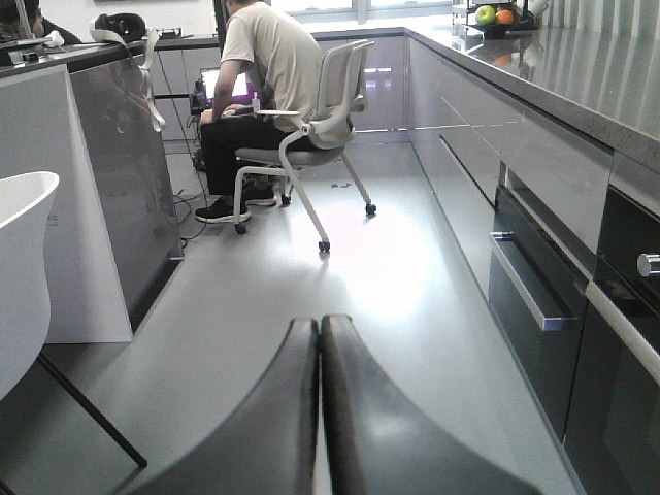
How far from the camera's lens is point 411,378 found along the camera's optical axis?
1400 mm

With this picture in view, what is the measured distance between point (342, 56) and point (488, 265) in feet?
3.354

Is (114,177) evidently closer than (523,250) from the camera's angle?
No

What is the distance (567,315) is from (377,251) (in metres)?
1.168

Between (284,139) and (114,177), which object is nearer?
(114,177)

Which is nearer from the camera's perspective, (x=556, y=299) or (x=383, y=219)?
(x=556, y=299)

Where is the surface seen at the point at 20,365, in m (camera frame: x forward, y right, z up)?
(0.889, -0.514, -0.242)

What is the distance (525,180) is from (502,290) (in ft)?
1.470

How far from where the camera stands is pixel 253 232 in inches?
98.80

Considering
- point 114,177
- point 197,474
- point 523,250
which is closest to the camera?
point 197,474

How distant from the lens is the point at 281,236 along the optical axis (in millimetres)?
2274

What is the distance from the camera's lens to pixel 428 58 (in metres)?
2.525

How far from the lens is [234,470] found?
0.062m

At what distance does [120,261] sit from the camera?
5.691ft

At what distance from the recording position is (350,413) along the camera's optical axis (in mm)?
81

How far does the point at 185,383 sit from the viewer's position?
1570 mm

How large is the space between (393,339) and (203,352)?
63.3 centimetres

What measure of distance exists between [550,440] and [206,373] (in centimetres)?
97.8

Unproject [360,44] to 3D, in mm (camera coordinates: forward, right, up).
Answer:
(2106, 176, 745)

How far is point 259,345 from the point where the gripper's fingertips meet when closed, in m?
1.515

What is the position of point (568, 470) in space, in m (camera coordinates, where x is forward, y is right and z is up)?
(1.078, 0.526, -0.514)

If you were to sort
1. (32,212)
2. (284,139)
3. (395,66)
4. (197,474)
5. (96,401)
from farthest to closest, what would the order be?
(395,66) → (284,139) → (96,401) → (32,212) → (197,474)

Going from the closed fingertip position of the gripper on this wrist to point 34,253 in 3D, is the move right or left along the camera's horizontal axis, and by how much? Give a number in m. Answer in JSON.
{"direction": "left", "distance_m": 0.484}

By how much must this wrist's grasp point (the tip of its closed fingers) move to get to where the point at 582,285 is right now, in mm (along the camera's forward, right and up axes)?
(767, 456, -72)

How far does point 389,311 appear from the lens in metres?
1.694

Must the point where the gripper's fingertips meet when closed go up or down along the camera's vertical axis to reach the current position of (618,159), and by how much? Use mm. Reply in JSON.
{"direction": "up", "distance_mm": 129}

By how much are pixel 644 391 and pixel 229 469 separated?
85.1 centimetres
